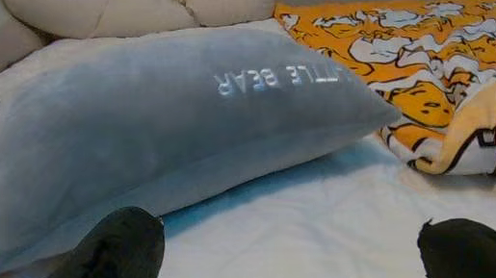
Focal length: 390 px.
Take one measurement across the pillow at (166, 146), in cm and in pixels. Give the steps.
Real span ≈ 15.9 cm
Edge pixels: (128, 42), (188, 204)
Apparent span = √((188 - 128)² + (204 - 42)²) = 173 px
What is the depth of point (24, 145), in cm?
28.5
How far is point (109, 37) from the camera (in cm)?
107.2
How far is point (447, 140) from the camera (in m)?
0.38
